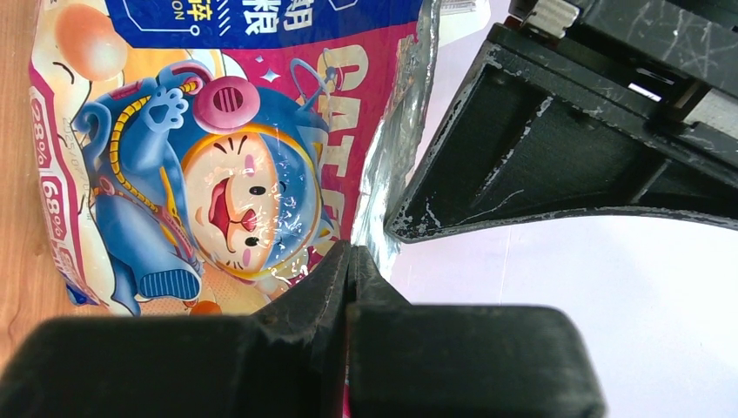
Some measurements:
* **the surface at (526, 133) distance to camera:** 0.119 m
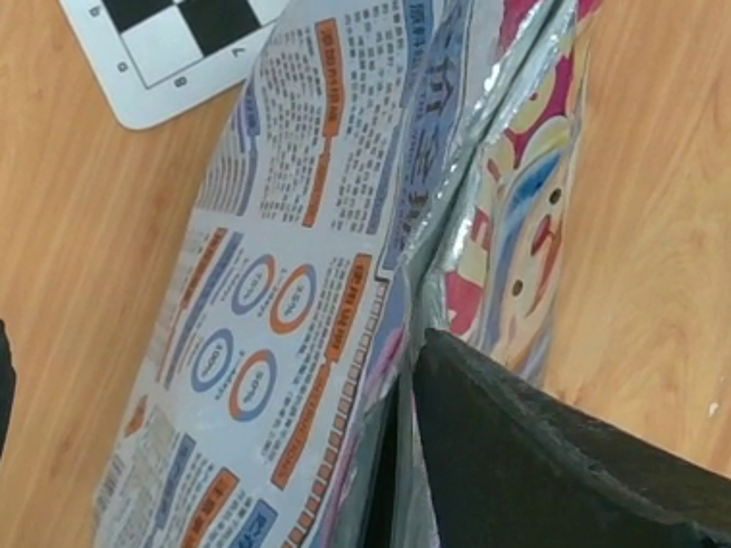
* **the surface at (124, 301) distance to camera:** 0.448 m
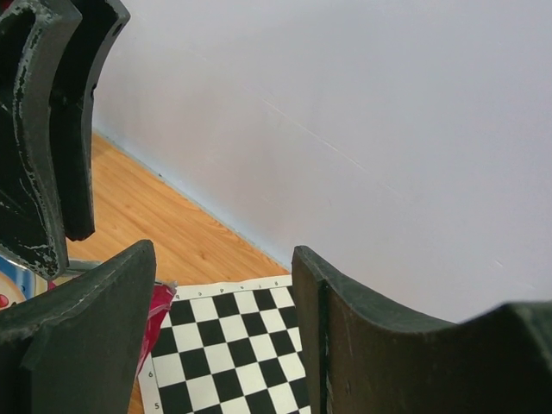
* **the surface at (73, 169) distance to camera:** 0.174 m
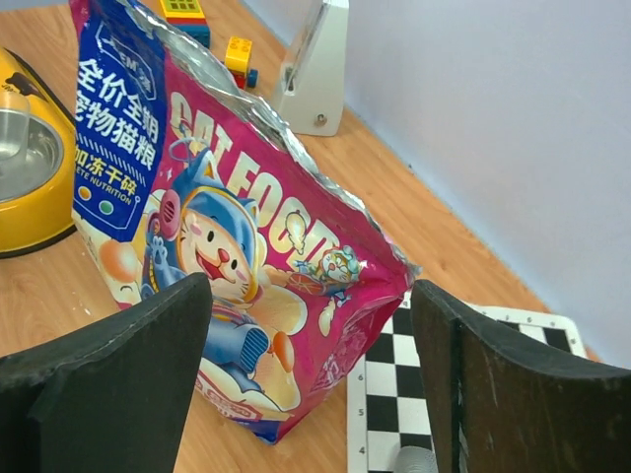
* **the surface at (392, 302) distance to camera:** 0.218 m
